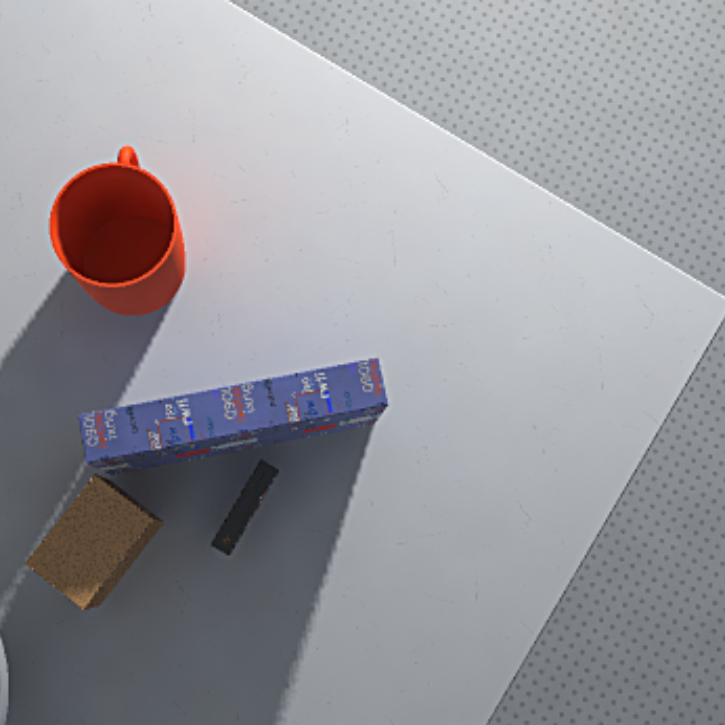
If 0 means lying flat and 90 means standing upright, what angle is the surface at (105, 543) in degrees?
Around 0°.
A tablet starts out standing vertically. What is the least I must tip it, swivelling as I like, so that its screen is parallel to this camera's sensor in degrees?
Around 80°.
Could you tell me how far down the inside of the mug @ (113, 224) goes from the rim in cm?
Around 12.1 cm.
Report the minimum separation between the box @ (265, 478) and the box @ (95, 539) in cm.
Around 4.5 cm.
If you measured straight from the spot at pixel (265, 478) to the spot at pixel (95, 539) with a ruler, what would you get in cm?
Around 14.4 cm.
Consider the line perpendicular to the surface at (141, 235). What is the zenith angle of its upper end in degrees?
Around 0°.
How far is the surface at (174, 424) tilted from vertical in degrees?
Around 90°.
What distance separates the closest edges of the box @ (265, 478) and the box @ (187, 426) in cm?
Around 1.4 cm.
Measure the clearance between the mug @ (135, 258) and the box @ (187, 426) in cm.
Around 9.0 cm.
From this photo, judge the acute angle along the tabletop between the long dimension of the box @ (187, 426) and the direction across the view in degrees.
Around 12°.
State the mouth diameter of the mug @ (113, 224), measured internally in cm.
Around 9.2 cm.
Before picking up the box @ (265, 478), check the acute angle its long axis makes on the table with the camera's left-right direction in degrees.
Around 60°.
